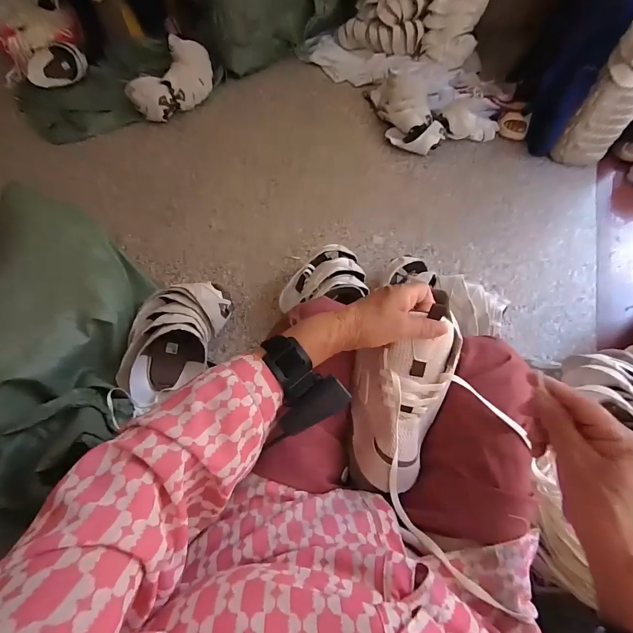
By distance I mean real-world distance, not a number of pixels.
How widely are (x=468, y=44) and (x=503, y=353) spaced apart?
5.177ft

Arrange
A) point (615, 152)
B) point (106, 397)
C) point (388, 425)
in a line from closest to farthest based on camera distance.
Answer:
1. point (388, 425)
2. point (106, 397)
3. point (615, 152)

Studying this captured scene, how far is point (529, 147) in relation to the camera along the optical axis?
4.130 feet

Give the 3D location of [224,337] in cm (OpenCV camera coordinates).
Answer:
(-24.9, 5.7, 90.3)

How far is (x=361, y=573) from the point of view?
0.27m

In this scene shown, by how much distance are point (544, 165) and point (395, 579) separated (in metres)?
1.44

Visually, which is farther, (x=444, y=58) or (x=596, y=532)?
(x=444, y=58)

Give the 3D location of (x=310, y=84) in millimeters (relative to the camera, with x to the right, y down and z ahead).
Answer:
(-29, -994, 1464)

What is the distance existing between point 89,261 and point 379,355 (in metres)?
0.77

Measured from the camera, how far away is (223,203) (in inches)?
43.35

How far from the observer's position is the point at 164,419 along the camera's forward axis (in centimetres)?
25.7

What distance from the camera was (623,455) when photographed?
26.9 cm

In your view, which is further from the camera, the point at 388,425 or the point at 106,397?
the point at 106,397

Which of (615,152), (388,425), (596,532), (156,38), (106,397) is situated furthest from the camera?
(156,38)

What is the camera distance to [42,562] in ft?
0.56

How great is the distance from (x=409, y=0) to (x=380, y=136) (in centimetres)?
62.7

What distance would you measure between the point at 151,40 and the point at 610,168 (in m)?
1.83

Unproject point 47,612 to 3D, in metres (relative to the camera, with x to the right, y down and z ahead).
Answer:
(-0.124, 0.136, 0.151)

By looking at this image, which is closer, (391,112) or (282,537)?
(282,537)

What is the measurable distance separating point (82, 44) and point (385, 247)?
1.56 m

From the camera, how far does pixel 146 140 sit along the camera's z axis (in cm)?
124.9

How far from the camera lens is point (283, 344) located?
308mm

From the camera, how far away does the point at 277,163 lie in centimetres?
116.9
